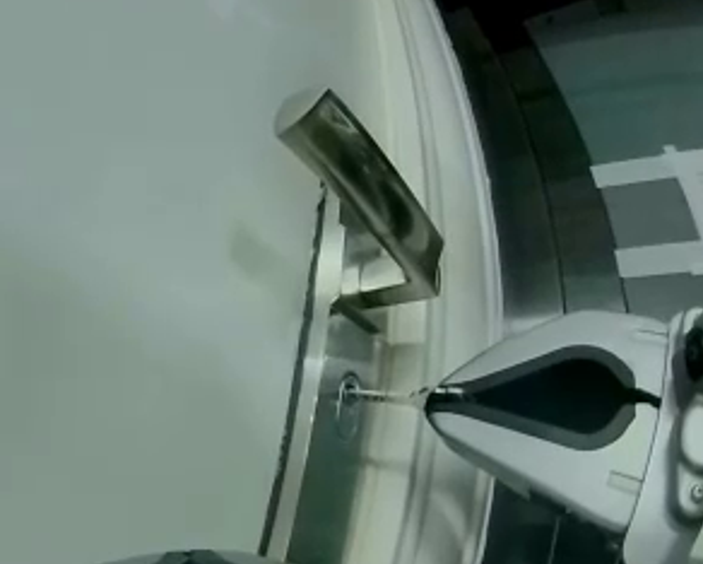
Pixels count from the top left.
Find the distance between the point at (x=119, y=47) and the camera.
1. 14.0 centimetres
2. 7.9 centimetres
1
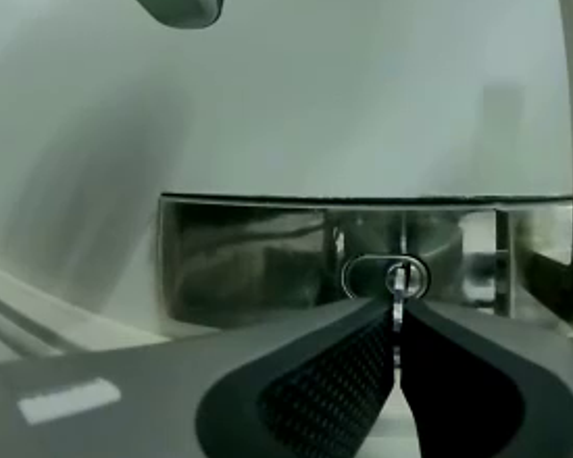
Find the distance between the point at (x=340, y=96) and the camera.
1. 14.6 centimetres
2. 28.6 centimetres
1
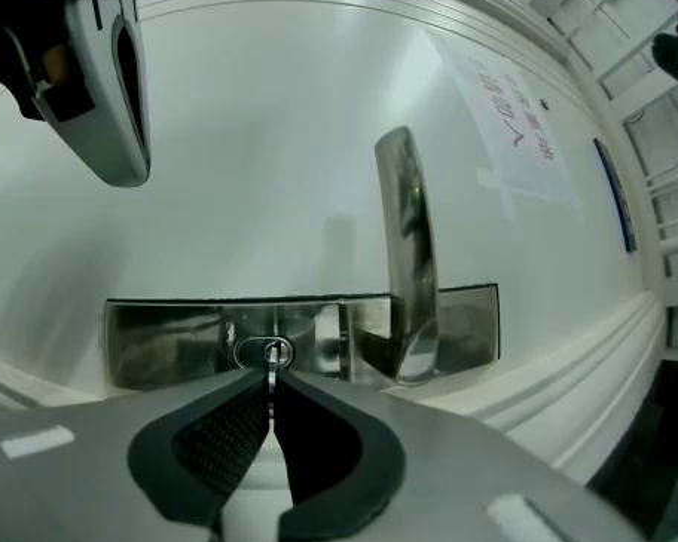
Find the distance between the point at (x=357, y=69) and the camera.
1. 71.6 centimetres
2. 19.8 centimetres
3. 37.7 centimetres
2
